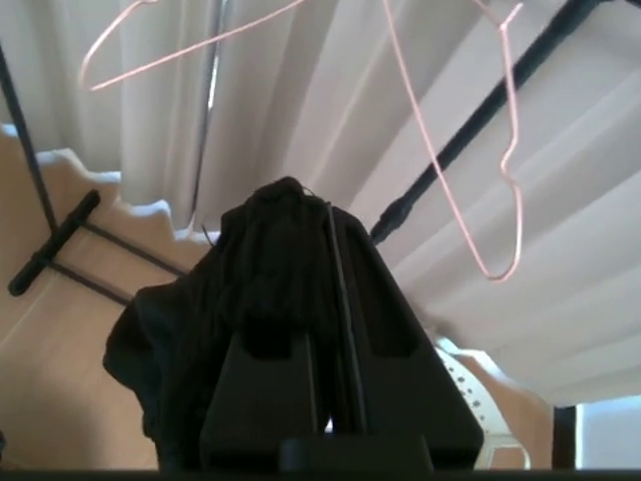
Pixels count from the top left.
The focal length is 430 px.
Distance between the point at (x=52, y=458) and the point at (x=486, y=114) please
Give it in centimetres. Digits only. 121.9
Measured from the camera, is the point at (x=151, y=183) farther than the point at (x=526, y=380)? No.
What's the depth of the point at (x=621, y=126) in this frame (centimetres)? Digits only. 74.9
